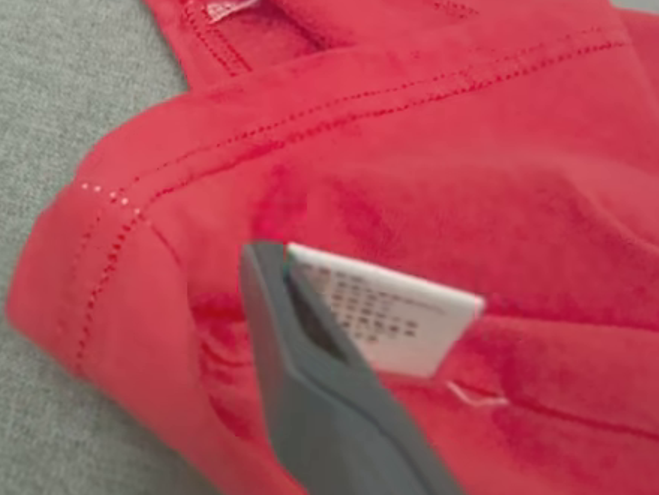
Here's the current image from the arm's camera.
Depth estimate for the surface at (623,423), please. Somewhere near 13.6 cm.
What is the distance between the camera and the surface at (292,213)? I'd estimate 14.6 cm.
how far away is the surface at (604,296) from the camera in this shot 14.2 cm, roughly.
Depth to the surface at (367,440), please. 8.0 cm or so.
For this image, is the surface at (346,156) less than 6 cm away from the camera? No
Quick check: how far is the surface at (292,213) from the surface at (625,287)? The distance is about 5.6 cm.
